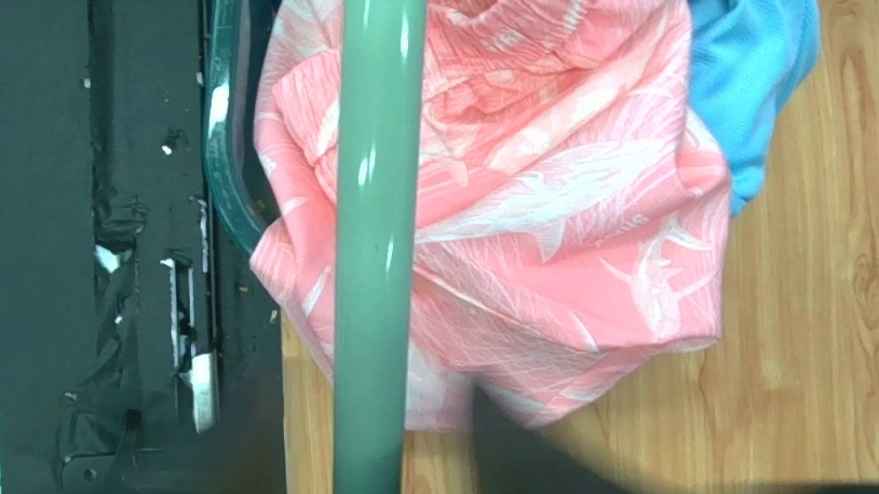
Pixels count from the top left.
Question: quick check: the light blue garment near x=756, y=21 left or right of the tool tip
Answer: Right

Question: How far is the light blue garment beyond where the jaws currently end, along the gripper axis? (in millimeters)
Answer: 219 mm

